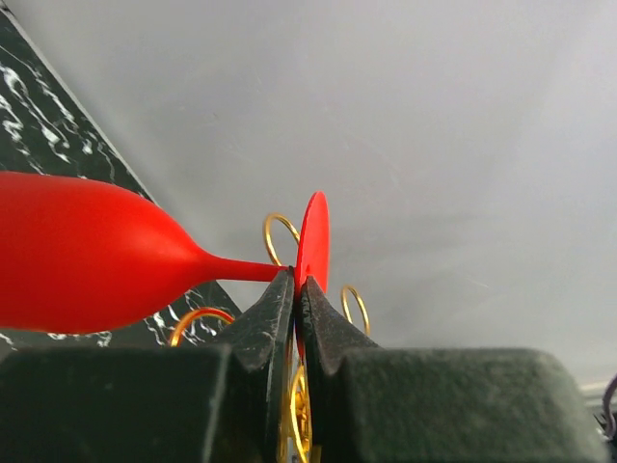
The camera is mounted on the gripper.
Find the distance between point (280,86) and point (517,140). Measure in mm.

307 mm

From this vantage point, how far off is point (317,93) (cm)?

48 cm

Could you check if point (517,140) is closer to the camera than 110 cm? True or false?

True

